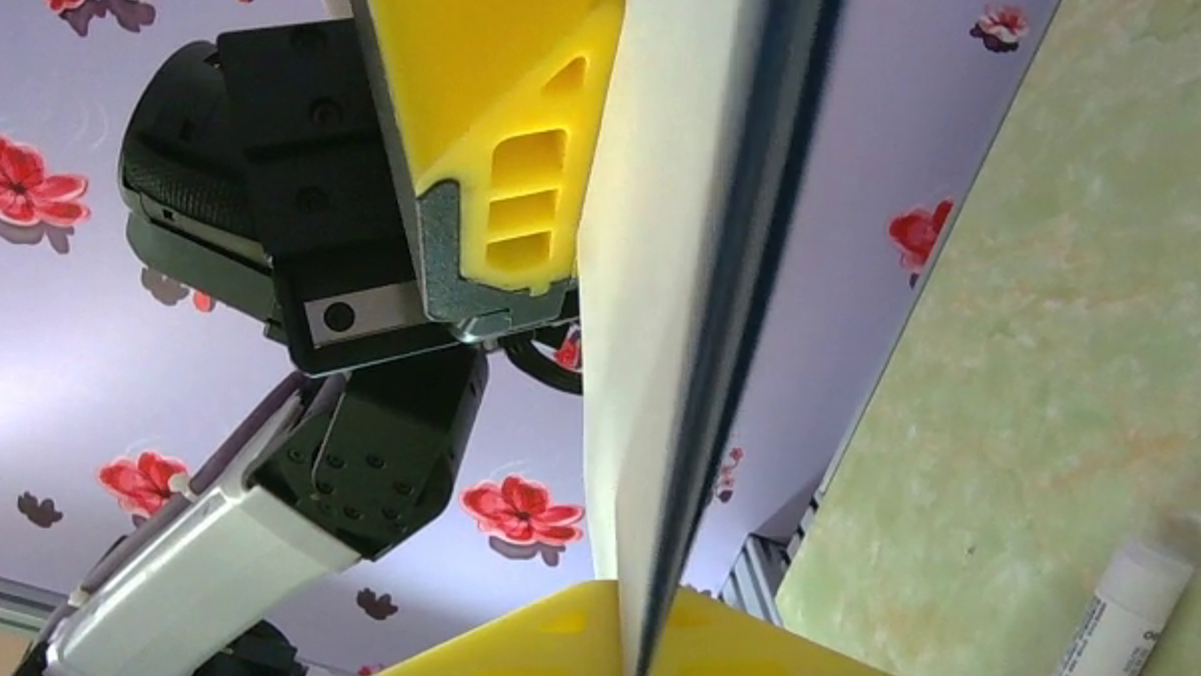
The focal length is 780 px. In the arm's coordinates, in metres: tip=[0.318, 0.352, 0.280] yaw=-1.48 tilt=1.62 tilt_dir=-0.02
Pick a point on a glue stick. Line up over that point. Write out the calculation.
Glue stick: at (1112, 651)
Spot straight below the gripper: right of the picture
Offset right in the picture ≈ -0.076 m
Offset up in the picture ≈ 0.177 m
Picture right, in the arm's axes = (cos(yaw), sin(yaw)) = (cos(-1.48), sin(-1.48)) = (0.091, -0.996)
Picture up, in the arm's axes = (-sin(yaw), cos(yaw)) = (0.996, 0.091)
Move = offset right × picture right + offset up × picture up = -0.076 × (0.091, -0.996) + 0.177 × (0.996, 0.091) = (0.169, 0.092) m
New position = tip + move = (0.318, 0.352) + (0.169, 0.092) = (0.487, 0.444) m
Distance to move = √(0.169² + 0.092²) = 0.192 m
Lined up already (within 0.02 m)? 0.192 ≥ 0.02, so no
